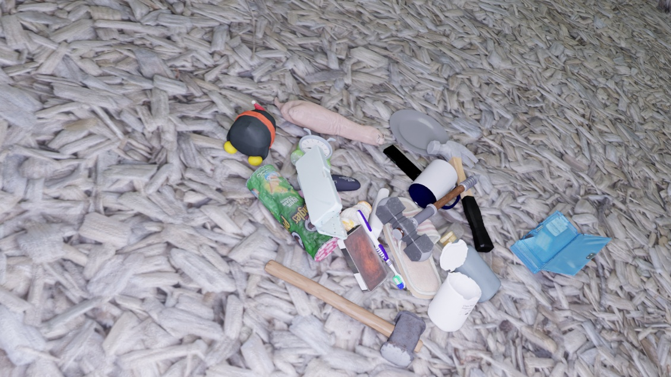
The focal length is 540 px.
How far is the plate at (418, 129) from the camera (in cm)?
147.6
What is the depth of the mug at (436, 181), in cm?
129.4
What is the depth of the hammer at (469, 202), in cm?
135.8
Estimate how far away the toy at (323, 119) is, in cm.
133.3
